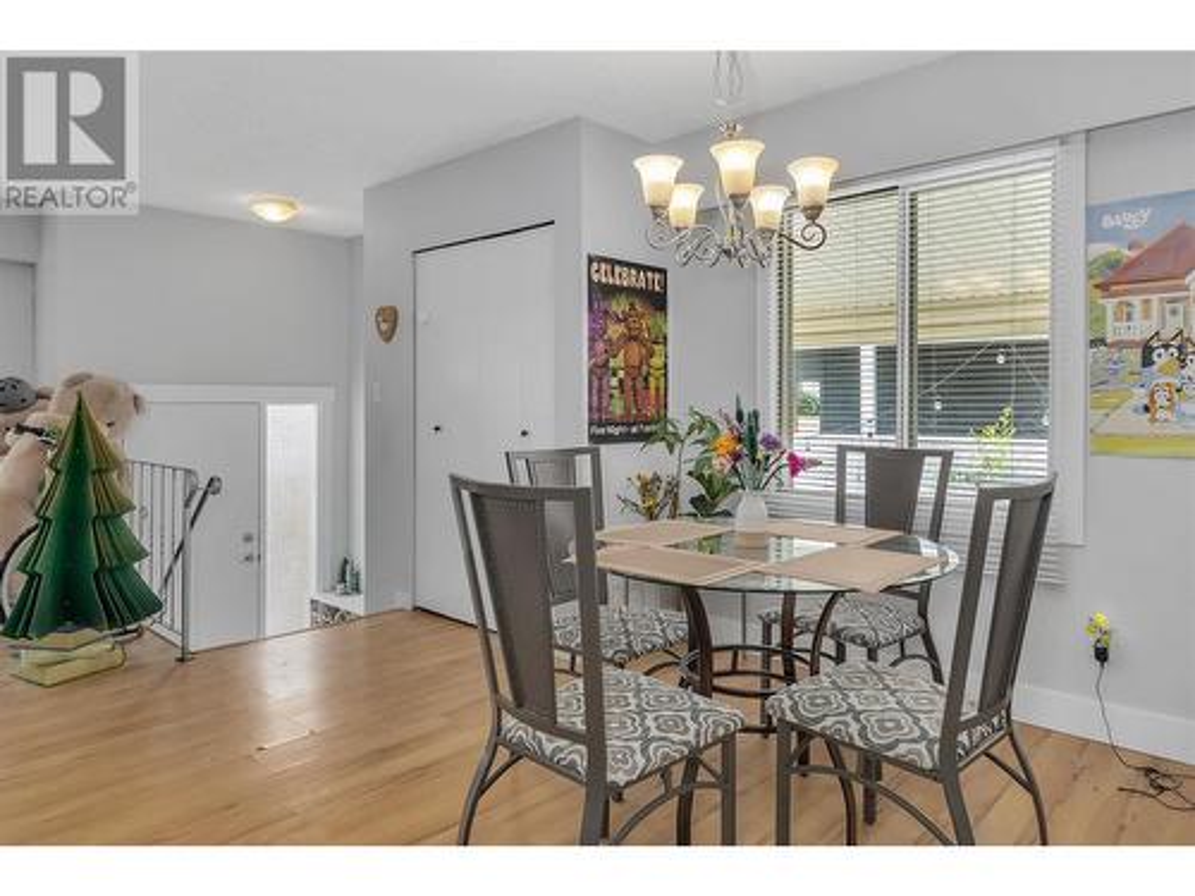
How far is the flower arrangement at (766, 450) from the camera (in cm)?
249.6
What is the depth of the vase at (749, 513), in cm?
256.1
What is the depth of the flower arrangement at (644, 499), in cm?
393.6
